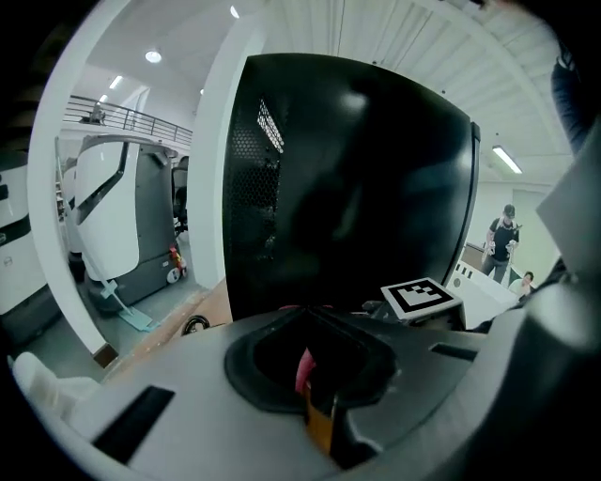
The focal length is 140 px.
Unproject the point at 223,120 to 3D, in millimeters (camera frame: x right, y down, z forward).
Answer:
(-488, -707, 643)

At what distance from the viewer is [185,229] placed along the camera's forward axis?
5.972 ft

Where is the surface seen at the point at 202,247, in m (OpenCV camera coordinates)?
(-0.755, 0.077, 0.924)

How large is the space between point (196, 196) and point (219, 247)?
398 millimetres

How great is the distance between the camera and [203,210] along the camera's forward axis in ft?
2.70

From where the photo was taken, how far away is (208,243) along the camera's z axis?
90.6 cm

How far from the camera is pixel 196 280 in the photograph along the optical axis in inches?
41.59

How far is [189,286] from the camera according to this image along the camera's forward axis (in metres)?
1.02

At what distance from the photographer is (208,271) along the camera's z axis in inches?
39.10

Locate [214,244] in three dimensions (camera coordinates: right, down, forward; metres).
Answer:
(-0.633, 0.054, 0.910)

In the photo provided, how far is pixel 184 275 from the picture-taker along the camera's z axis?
1069mm

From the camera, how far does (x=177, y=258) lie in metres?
0.96

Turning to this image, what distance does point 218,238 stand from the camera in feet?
3.07
